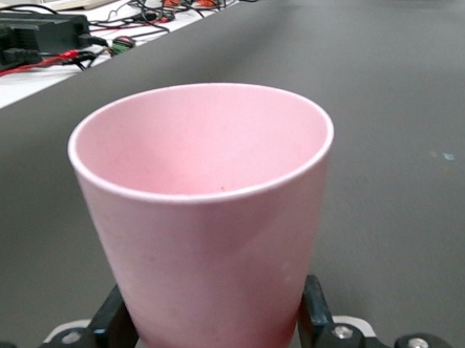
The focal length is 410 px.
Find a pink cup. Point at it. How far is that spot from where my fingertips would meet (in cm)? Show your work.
Where the fingertips would meet: pixel (220, 314), depth ≈ 16.4 cm
Pink cup: pixel (202, 177), depth ≈ 15.3 cm
Ahead = object depth - fingertip depth = 15.3 - 16.4 = -1.1 cm
Right of the fingertips ≈ -0.6 cm
Down from the fingertips ≈ -5.6 cm
Total distance = sqrt(ahead^2 + right^2 + down^2) = sqrt((-1.1)^2 + (-0.6)^2 + (-5.6)^2) = 5.7 cm
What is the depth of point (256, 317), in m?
0.110
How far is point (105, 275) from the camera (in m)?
0.201
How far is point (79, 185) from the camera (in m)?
0.280
